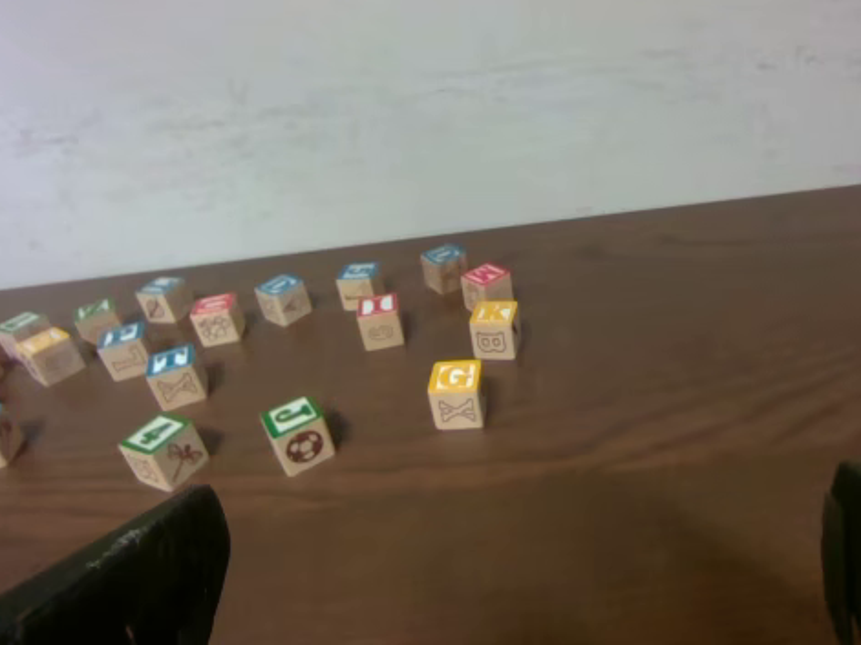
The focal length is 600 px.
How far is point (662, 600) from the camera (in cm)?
25.6
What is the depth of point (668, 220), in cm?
59.3
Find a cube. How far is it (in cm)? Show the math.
Position in the image: (165, 454)
Edge pixels: (147, 425), (184, 481)
Size in the image = sqrt((184 - 147)^2 + (481 - 425)^2) = 67 px
True size ≈ 3.9 cm
Distance = focal length * true size / size in the image = 600 * 3.9 / 67 = 34.9 cm
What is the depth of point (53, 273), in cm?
61.4
